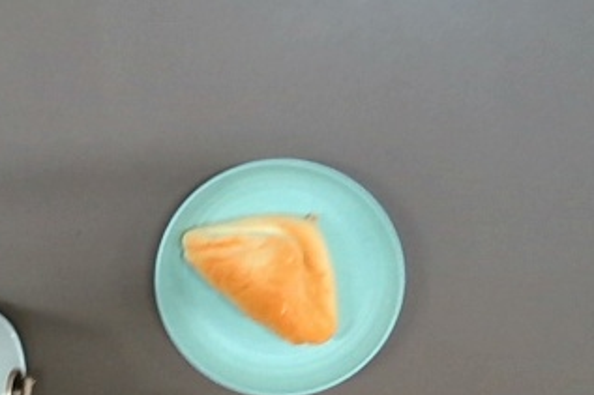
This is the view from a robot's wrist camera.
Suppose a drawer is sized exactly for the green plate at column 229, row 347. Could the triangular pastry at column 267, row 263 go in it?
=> Yes
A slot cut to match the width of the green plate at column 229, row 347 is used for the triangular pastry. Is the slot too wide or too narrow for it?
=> Too wide
